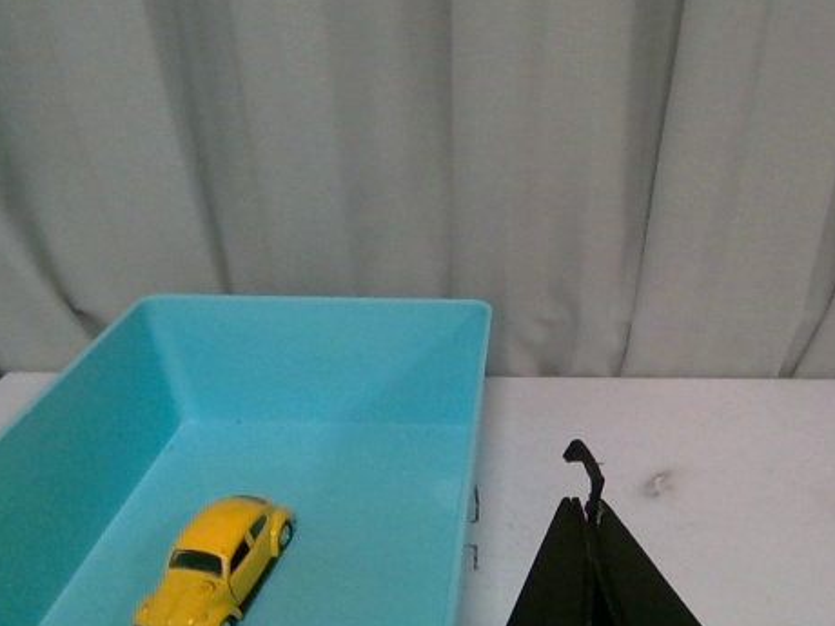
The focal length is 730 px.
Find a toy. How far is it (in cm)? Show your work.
Position in the image: (224, 552)
Opposite edges: (171, 552), (247, 598)
Apparent size = √((247 - 171)² + (598 - 552)²) = 89 px
Real size ≈ 4.6 cm
Distance = focal length · real size / apparent size = 730 · 4.6 / 89 = 37.7 cm
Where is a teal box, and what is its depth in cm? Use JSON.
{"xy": [22, 625], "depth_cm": 37.1}
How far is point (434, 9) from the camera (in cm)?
43.1
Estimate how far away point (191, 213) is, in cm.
48.8
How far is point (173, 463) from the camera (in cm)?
49.8
